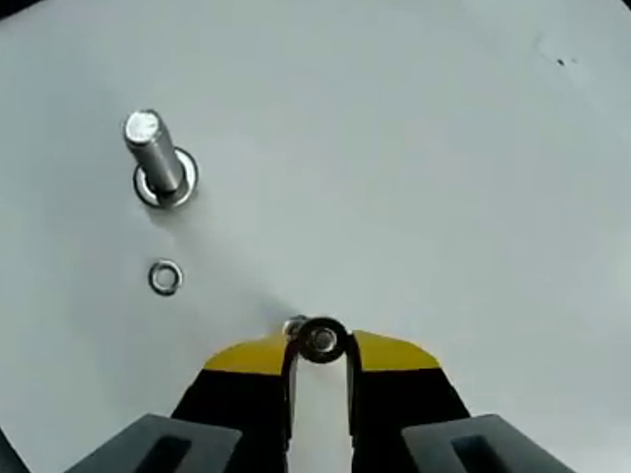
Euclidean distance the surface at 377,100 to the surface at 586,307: 23.3 cm
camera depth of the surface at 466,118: 24.1 cm
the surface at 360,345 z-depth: 10.4 cm
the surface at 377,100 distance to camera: 23.1 cm
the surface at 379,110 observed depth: 22.8 cm
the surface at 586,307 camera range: 21.9 cm
